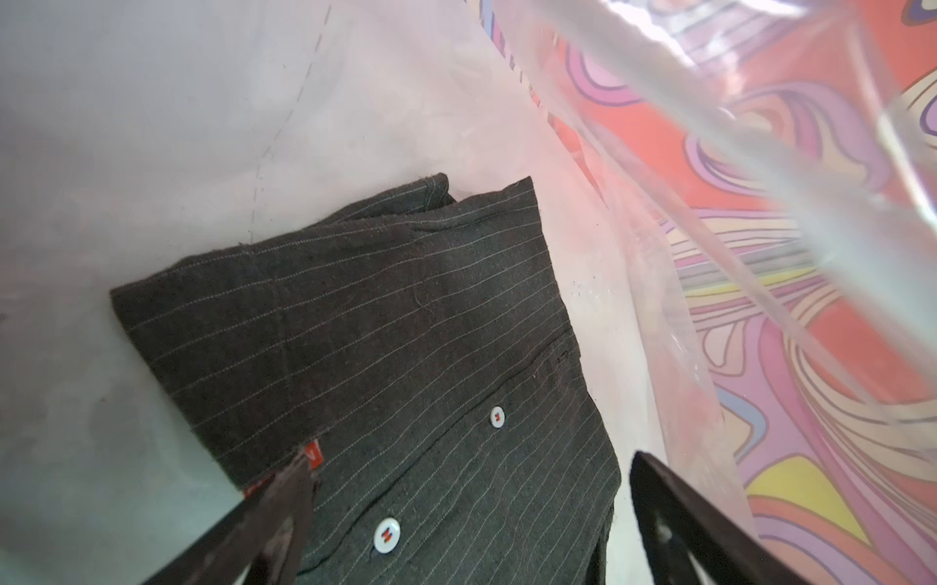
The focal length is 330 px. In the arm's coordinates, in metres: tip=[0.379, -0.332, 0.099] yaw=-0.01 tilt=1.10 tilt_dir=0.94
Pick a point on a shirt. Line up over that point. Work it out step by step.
Shirt: at (379, 329)
Going straight down, the gripper lands at: (360, 455)
Offset right in the image: about 0.005 m
Offset up in the image: about 0.050 m
Image right, in the arm's axes = (cos(yaw), sin(yaw)) = (cos(-0.01), sin(-0.01)) = (1.000, -0.010)
Image up, in the arm's axes = (-sin(yaw), cos(yaw)) = (0.010, 1.000)
Move = offset right * image right + offset up * image up = 0.005 * (1.000, -0.010) + 0.050 * (0.010, 1.000) = (0.005, 0.050) m
New position = tip + move = (0.379, -0.332) + (0.005, 0.050) = (0.384, -0.282) m
Distance to move = sqrt(0.005^2 + 0.050^2) = 0.050 m
Lined up already (within 0.02 m)? 0.050 >= 0.02, so no
